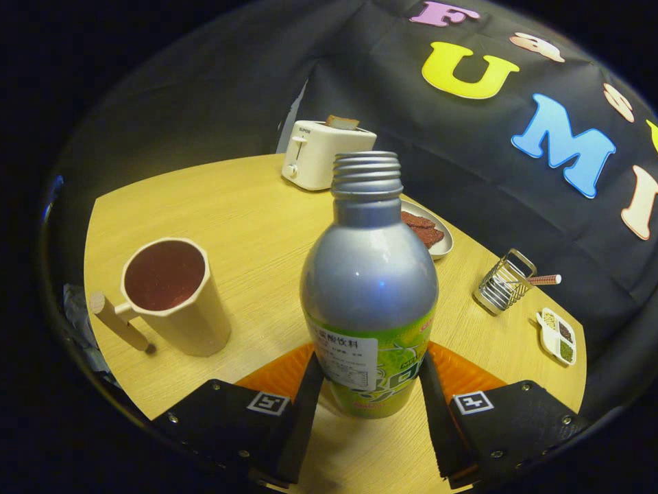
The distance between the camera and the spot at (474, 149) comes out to 49.7 cm.
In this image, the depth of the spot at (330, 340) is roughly 8.7 cm.
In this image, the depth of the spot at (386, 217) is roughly 8.1 cm.
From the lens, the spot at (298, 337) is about 24.5 cm away.
